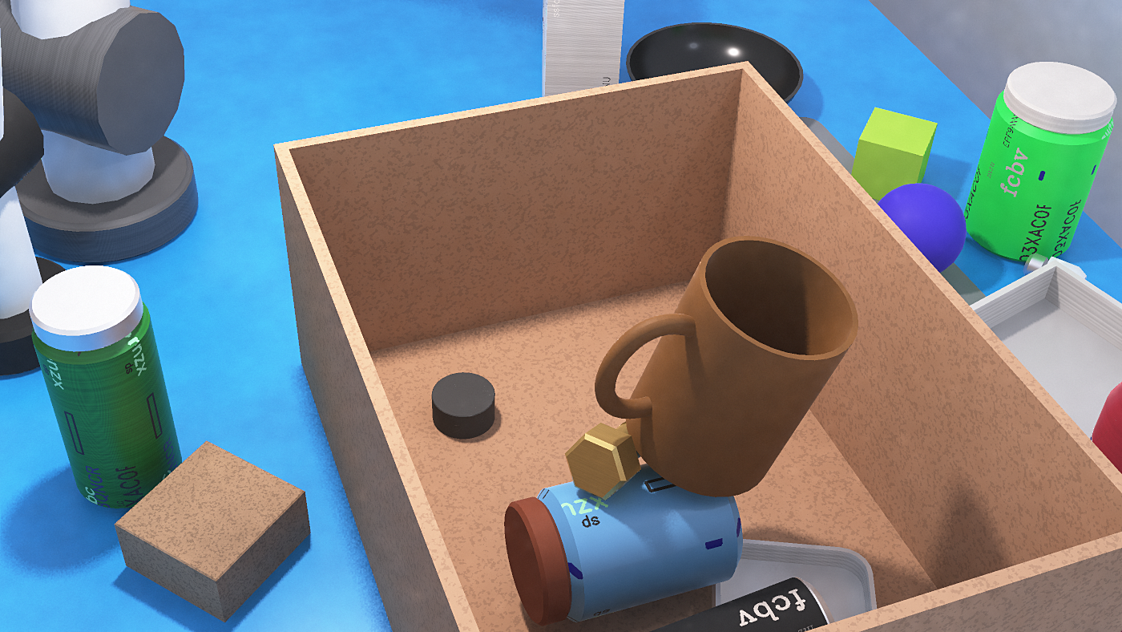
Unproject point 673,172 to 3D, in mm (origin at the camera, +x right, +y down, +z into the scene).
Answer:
(73, -93, 876)

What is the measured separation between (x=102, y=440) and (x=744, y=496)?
1.200ft

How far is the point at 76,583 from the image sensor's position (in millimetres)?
740

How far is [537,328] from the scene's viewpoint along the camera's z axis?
35.54 inches

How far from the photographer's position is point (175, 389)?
2.802 feet

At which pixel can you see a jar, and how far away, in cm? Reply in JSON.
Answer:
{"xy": [105, 383], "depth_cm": 71.0}

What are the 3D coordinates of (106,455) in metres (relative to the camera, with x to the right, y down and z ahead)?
(-0.251, 0.077, 0.743)

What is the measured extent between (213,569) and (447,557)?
209 mm

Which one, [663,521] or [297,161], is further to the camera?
[297,161]

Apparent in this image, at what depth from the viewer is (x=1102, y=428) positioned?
0.674 meters

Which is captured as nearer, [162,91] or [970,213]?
[162,91]

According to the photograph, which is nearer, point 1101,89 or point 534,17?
point 1101,89

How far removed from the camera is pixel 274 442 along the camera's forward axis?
823 millimetres

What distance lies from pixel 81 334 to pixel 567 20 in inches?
15.60

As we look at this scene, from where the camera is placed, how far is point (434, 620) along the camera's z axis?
0.575 metres

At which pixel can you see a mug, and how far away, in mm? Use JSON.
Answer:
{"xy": [724, 378], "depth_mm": 625}

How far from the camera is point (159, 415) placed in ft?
2.466

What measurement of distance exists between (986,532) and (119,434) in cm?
46.4

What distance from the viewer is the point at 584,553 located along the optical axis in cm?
66.7
